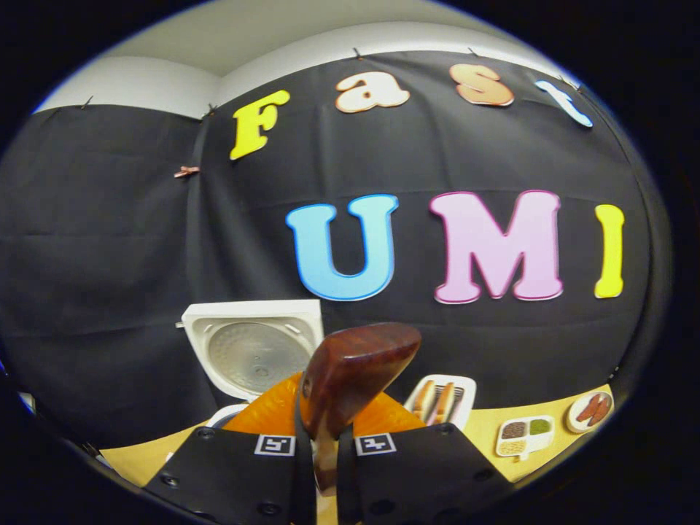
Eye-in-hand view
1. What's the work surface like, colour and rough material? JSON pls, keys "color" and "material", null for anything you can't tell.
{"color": "light tan", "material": null}
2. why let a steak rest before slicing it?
So it keeps more of its juices
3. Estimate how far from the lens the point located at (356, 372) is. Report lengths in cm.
5.9
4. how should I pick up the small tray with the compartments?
Grip it by the outer rim and keep it level so the contents don't spill or mix.
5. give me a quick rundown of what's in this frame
A gripper with black-and-white markers and orange fingers is holding something with a glossy dark brown, wood-look end. Behind it are a white appliance with its lid open and a few dishes of food on a table. Black fabric hangs at the back with colorful letters reading "Fast UMI".
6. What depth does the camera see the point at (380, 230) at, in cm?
59.1
